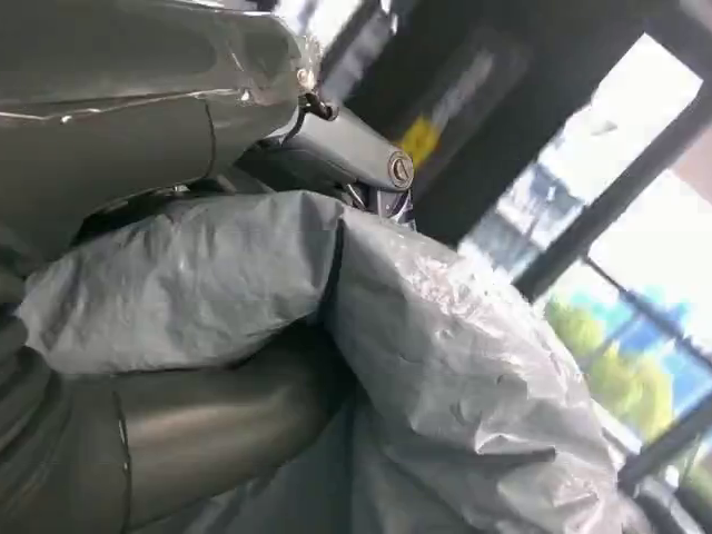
Query: please estimate depth for the spot at pixel (x=441, y=230)
Report lengths in m. A rough figure will do. Tell me briefly.
Result: From where the picture was taken, the spot at pixel (x=441, y=230) is about 0.38 m away.
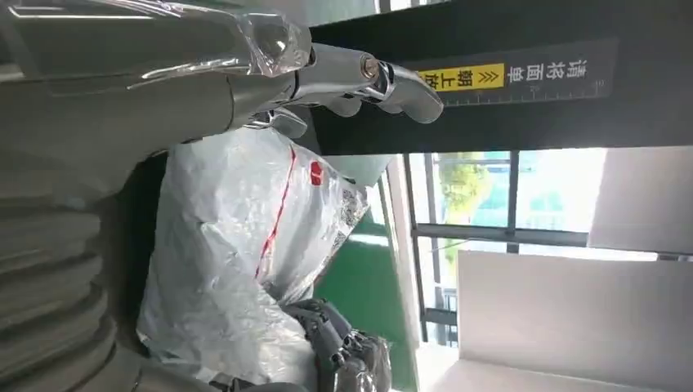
Query: please estimate depth for the spot at pixel (x=470, y=77)
Report lengths in m. A rough figure will do. Tell me briefly.
Result: From where the picture was taken, the spot at pixel (x=470, y=77) is about 0.35 m away.
